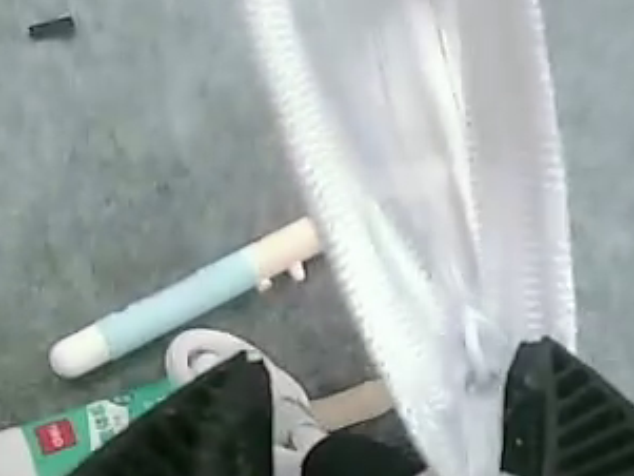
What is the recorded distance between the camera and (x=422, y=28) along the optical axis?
14.8cm

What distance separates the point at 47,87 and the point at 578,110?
19.4 centimetres

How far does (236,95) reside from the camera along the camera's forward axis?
0.301 meters

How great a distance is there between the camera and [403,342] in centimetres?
13.4

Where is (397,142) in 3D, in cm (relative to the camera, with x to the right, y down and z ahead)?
(1.2, -1.4, 14.4)

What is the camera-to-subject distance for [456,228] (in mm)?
145

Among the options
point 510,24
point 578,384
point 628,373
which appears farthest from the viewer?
point 628,373

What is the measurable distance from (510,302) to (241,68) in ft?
0.593

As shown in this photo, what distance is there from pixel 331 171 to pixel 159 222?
0.157 meters

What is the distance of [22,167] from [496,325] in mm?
171

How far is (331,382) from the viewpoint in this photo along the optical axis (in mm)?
297

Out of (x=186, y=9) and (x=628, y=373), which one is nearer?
(x=186, y=9)

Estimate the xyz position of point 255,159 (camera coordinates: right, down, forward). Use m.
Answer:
(-0.019, -0.025, 0.300)

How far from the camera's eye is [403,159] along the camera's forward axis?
5.64 inches

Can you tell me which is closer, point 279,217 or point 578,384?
point 578,384

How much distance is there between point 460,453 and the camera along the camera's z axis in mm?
138

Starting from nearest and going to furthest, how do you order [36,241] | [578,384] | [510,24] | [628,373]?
[578,384] < [510,24] < [36,241] < [628,373]

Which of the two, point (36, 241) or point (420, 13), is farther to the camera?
point (36, 241)

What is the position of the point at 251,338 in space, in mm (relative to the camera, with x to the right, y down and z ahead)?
(-20, 30, 289)

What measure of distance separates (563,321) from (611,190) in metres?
0.231

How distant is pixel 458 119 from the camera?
14.8cm

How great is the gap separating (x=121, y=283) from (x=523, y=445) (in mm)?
175

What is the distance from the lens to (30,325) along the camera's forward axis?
0.263 meters
